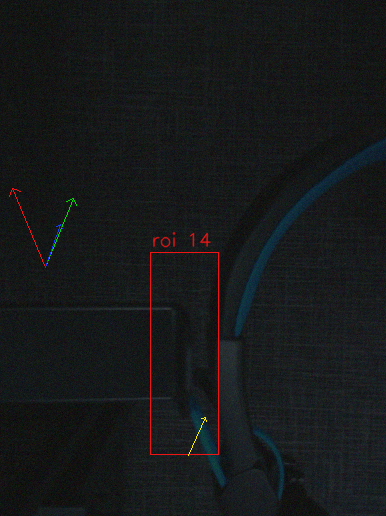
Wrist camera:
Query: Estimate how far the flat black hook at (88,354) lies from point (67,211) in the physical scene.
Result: 0.676m
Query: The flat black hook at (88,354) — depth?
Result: 0.196m
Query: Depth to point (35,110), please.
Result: 0.836m
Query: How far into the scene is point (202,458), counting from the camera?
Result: 0.866m
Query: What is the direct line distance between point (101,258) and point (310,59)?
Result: 0.487m
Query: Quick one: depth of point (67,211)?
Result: 0.840m
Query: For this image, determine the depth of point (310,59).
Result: 0.827m
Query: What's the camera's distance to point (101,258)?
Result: 0.843m
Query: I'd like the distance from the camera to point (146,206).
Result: 0.838m
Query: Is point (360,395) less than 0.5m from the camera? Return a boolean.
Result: false
